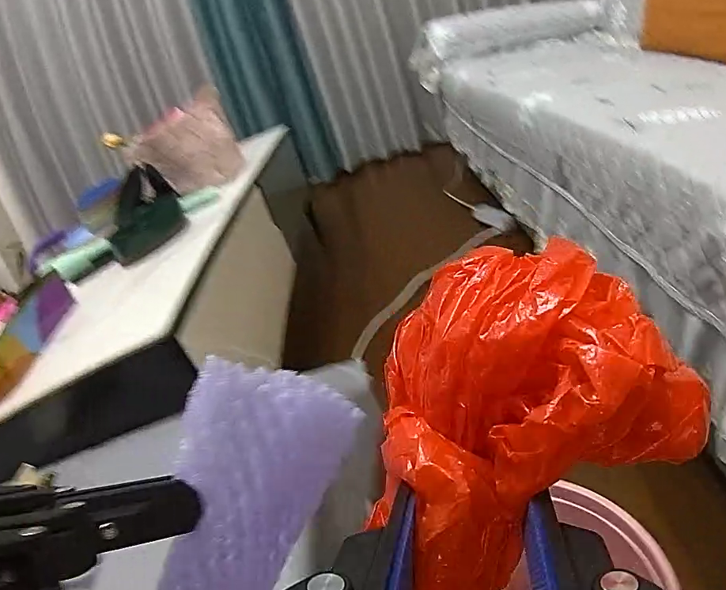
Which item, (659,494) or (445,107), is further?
(445,107)

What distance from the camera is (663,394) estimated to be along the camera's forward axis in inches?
3.47

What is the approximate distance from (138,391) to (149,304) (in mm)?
108

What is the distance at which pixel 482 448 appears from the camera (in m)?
0.103

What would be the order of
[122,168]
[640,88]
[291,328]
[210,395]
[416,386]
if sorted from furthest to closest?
1. [122,168]
2. [291,328]
3. [640,88]
4. [210,395]
5. [416,386]

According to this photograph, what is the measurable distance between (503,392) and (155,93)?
236.0 cm

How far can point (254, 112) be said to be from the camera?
2.051 metres

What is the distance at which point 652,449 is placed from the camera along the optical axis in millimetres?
89

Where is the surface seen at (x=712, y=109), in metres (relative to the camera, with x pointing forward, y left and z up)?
(0.508, -0.453, 0.283)

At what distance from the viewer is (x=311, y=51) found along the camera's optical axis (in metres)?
1.962

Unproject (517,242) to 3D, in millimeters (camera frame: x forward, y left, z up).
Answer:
(1175, -381, 139)

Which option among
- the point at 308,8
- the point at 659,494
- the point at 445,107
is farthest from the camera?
the point at 308,8

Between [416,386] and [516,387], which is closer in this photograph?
[516,387]

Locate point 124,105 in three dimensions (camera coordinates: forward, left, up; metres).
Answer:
(1.993, 1.164, 0.923)

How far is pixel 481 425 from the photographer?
0.104m

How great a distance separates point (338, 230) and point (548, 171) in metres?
0.989

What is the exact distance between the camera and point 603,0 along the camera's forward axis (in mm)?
1403

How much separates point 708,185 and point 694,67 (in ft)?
2.334

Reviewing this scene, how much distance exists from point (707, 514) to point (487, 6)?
2.154 m

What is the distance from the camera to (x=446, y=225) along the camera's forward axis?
1408 millimetres

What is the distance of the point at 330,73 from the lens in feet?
6.638

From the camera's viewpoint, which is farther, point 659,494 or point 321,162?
point 321,162

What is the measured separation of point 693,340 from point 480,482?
1.449ft
